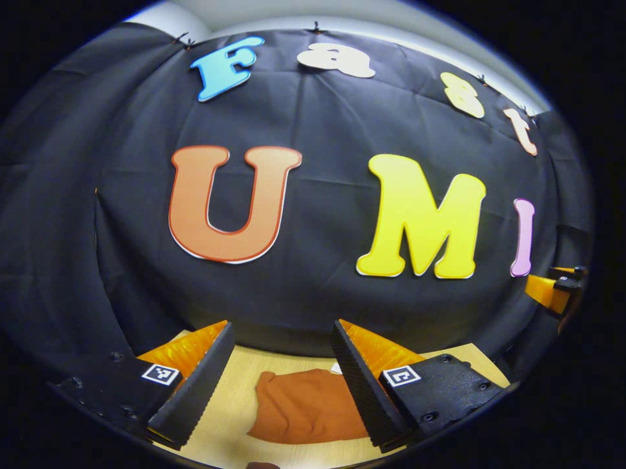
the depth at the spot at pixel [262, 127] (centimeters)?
34.9cm
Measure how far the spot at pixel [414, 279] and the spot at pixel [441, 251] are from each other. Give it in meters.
0.084m
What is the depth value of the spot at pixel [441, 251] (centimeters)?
35.7cm
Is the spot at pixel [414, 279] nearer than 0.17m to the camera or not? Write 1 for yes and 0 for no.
0
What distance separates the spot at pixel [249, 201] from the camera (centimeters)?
35.1cm
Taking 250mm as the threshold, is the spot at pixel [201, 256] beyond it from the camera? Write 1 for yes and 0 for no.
1
